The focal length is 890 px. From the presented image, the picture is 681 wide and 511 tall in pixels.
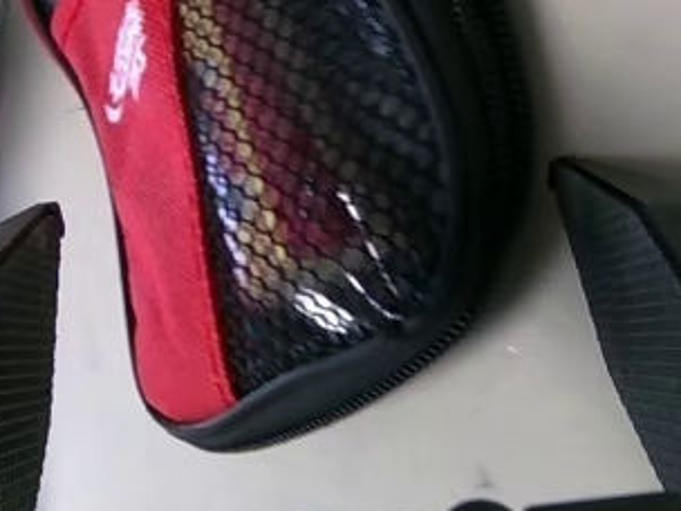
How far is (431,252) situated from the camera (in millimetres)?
140

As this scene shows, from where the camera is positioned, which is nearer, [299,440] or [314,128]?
[314,128]

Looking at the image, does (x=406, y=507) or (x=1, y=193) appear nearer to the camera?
(x=406, y=507)

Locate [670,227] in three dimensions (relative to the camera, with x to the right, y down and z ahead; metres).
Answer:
(0.038, -0.003, 0.101)

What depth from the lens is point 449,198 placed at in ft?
0.447

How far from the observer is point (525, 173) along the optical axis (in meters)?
0.144

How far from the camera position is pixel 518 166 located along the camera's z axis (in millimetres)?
142

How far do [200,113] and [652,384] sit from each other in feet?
0.338

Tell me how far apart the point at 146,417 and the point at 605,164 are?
17.9cm

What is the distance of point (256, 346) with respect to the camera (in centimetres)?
17.4

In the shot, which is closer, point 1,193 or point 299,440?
point 299,440

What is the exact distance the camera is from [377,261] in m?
0.146

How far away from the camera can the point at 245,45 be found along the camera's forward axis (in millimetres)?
159

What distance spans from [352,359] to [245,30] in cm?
6.2

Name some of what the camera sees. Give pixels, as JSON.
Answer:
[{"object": "black mesh pocket", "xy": [303, 106]}]

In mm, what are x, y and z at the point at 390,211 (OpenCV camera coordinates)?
(8, -7, 143)

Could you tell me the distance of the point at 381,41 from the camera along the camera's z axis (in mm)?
139

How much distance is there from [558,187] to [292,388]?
65 millimetres
